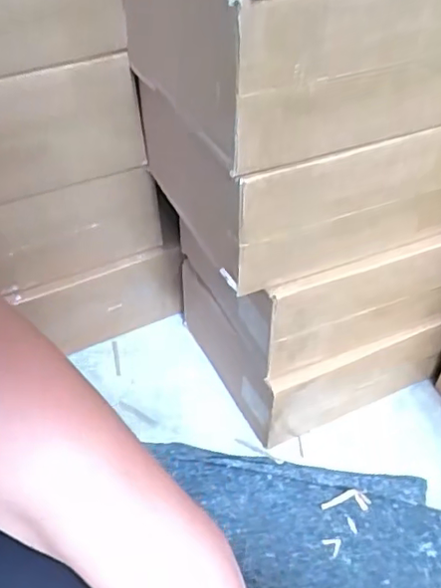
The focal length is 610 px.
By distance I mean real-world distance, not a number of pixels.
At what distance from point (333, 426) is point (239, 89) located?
469mm

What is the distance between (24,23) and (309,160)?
27.1 centimetres

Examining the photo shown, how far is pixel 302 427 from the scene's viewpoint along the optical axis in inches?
28.97

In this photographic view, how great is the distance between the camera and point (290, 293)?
573 millimetres

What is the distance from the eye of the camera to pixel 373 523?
65.7 centimetres

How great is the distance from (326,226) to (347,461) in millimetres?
324

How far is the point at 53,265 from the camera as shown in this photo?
731 mm

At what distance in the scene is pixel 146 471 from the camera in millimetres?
270

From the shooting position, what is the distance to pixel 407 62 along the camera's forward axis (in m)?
0.464

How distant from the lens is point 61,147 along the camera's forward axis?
64.3cm

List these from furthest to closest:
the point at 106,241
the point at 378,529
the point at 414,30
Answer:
the point at 106,241 > the point at 378,529 > the point at 414,30

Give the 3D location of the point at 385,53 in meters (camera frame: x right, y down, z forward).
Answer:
(0.116, -0.168, 0.447)

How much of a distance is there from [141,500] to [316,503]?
1.510ft

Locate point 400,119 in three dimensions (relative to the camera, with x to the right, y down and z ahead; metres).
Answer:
(0.142, -0.137, 0.498)

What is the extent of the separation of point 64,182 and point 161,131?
12.6 cm

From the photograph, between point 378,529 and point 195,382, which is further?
point 195,382

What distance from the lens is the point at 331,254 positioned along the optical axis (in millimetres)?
571

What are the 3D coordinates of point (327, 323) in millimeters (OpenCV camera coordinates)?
(109, 31, 625)

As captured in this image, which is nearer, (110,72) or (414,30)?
(414,30)

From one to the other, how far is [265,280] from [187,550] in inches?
12.83

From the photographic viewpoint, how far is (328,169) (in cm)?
50.2

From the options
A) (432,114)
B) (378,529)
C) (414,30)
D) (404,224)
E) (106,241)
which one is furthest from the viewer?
(106,241)
